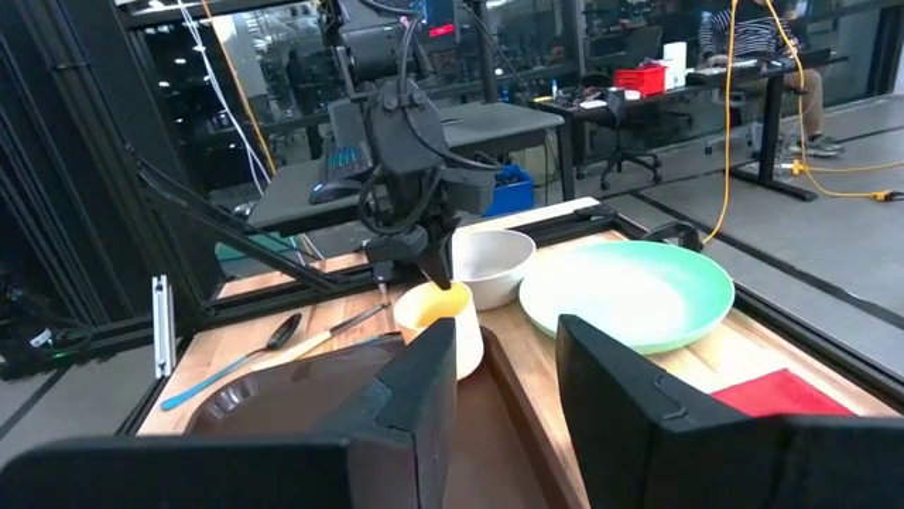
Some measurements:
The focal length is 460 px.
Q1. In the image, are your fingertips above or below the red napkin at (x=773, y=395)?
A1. Above

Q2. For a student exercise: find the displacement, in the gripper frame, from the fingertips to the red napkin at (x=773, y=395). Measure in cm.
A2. Right by 27.0 cm, then down by 20.5 cm, then forward by 24.4 cm

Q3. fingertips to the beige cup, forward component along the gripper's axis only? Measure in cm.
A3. 37.8 cm

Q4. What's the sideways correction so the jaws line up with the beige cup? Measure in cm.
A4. Left by 4.9 cm

